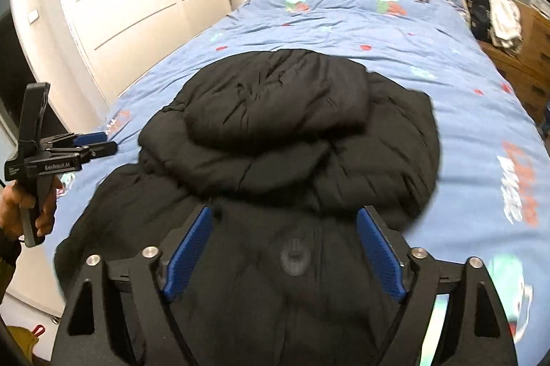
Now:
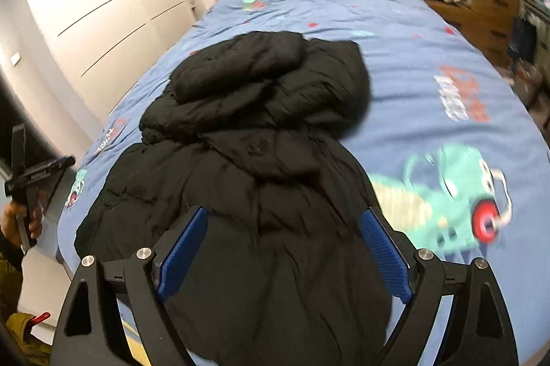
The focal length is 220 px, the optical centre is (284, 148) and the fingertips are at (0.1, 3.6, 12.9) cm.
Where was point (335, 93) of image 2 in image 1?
[413, 191]
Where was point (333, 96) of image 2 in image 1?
[409, 194]
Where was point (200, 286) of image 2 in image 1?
out of view
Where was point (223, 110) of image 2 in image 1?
[252, 181]
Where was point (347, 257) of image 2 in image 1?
out of view
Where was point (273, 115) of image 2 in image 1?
[321, 199]
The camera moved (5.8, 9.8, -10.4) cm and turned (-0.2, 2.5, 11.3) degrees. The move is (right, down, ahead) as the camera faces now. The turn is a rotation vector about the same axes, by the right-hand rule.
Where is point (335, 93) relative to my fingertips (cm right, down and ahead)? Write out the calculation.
Same point in image 1: (413, 191)
Lens distortion: too large to triangulate
Estimated depth ≈ 31.0 cm
Right of the camera ≈ 7.6 cm
Down from the camera ≈ -8.1 cm
From the fingertips = (right, down, depth) − fingertips = (7.6, -8.1, 31.0) − (0.1, 3.6, 12.9) = (7.5, -11.7, 18.1) cm
Is that point where the fingertips would close? no
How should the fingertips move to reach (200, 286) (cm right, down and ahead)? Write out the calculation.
Same point in image 1: out of view, so can't triangulate
Estimated depth ≈ 18.9 cm
Right of the camera ≈ -9.0 cm
Down from the camera ≈ 14.8 cm
From the fingertips = (right, down, depth) − fingertips = (-9.0, 14.8, 18.9) − (0.1, 3.6, 12.9) = (-9.1, 11.2, 6.0) cm
Is that point where the fingertips would close? no
